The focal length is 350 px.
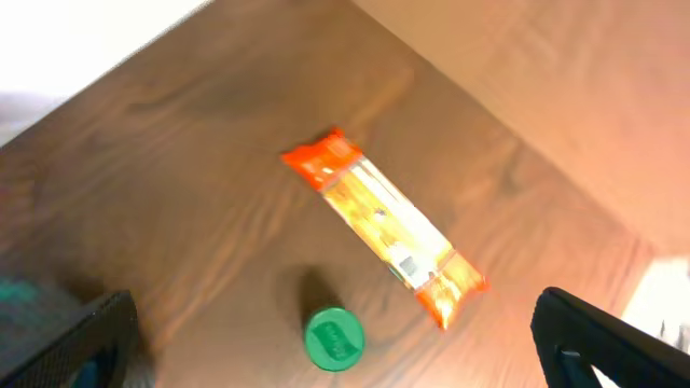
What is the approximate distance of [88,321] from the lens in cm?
7.4

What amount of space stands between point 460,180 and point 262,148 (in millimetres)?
302

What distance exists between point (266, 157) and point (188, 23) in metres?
0.266

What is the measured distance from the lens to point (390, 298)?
1.561 feet

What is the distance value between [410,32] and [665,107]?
1.153ft

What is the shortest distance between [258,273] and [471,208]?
322 millimetres

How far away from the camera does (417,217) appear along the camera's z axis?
48.0 centimetres

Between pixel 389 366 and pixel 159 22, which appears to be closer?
pixel 389 366

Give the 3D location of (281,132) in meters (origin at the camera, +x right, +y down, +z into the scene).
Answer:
(-0.090, -0.090, 0.525)

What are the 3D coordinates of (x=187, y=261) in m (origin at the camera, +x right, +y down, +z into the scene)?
(-0.205, 0.091, 0.461)

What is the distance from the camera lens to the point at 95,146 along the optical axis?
490 millimetres

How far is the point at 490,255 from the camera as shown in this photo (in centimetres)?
50.5

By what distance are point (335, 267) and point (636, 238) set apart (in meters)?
0.470

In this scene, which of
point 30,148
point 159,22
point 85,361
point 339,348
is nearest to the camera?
point 85,361

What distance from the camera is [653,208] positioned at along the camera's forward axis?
19.28 inches

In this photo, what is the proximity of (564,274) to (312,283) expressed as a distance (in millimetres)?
369

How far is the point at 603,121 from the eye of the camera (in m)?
0.446

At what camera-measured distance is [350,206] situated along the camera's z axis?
47.5 centimetres

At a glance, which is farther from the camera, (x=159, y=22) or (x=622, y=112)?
(x=159, y=22)

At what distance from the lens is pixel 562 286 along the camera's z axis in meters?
0.504

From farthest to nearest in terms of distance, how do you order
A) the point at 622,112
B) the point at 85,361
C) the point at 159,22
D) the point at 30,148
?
1. the point at 159,22
2. the point at 30,148
3. the point at 622,112
4. the point at 85,361

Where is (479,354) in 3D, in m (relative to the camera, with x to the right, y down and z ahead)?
(0.185, 0.218, 0.467)
